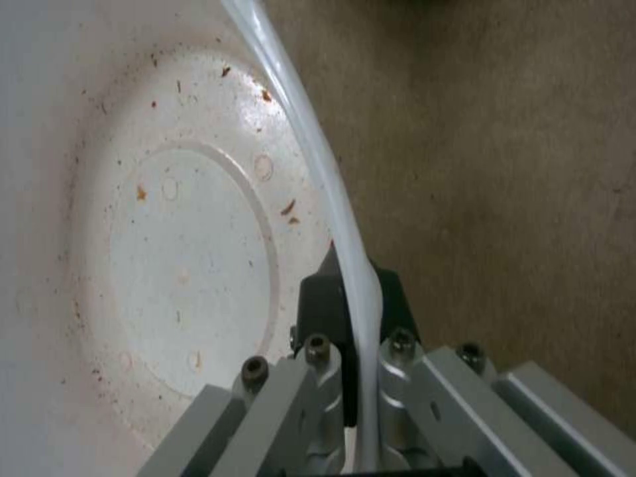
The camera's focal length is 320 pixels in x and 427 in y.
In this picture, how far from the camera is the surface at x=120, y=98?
180 millimeters

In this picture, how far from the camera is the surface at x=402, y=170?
693 millimeters

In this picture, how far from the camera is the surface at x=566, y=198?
580 millimeters

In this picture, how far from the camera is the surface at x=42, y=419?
187 millimeters

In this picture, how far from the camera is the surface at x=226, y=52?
163 millimeters

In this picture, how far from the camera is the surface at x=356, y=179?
736 millimeters

